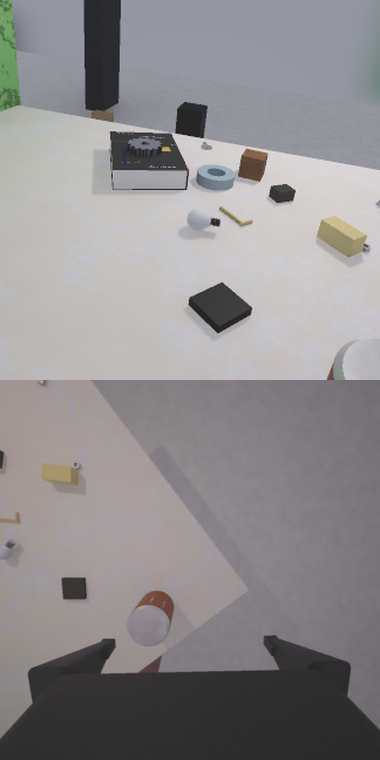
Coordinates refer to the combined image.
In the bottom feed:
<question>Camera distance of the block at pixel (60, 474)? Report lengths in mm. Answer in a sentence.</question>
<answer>The block at pixel (60, 474) appears at a camera distance of 394 millimeters.</answer>
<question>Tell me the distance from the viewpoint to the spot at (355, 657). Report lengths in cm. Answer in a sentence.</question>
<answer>Looking through the camera, the spot at (355, 657) is about 123.2 centimeters away.</answer>
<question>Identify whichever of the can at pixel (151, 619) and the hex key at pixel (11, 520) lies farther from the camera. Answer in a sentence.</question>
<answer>Comparing the hex key at pixel (11, 520) and the can at pixel (151, 619), the more distant object is the hex key.</answer>
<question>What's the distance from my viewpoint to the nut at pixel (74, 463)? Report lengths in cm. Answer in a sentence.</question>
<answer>From where the picture was taken, the nut at pixel (74, 463) is about 41.5 centimeters away.</answer>
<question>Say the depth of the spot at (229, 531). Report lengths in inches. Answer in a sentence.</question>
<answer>The distance between the lens and the spot at (229, 531) is 44.1 inches.</answer>
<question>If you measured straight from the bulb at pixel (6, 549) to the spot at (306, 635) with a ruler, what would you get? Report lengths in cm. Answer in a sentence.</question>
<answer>The straight-line distance between the bulb at pixel (6, 549) and the spot at (306, 635) is 136.7 centimeters.</answer>
